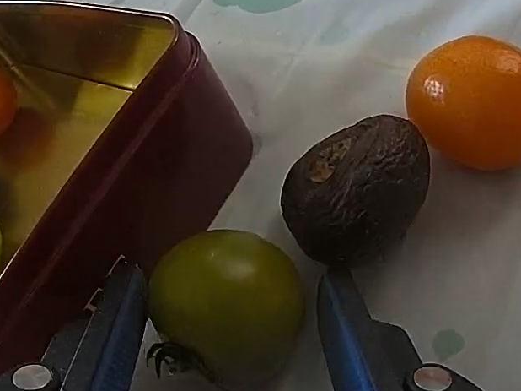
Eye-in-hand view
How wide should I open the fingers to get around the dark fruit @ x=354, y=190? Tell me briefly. Probably around 3.8cm.
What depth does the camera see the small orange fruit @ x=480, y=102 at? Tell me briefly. The camera is 11.6cm from the small orange fruit @ x=480, y=102.
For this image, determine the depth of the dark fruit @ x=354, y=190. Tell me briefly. The dark fruit @ x=354, y=190 sits about 11.5cm away.
